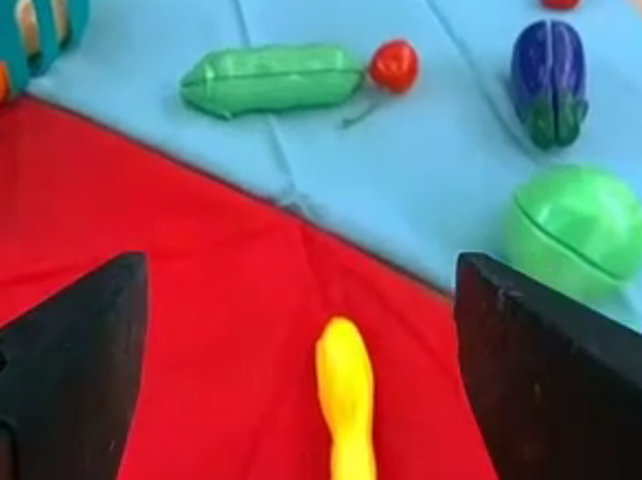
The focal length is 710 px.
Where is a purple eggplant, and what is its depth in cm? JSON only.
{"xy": [546, 62], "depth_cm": 32.4}
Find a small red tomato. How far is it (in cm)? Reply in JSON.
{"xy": [395, 58], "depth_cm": 34.7}
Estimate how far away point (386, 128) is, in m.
0.335
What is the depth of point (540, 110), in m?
0.313
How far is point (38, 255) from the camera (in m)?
0.285
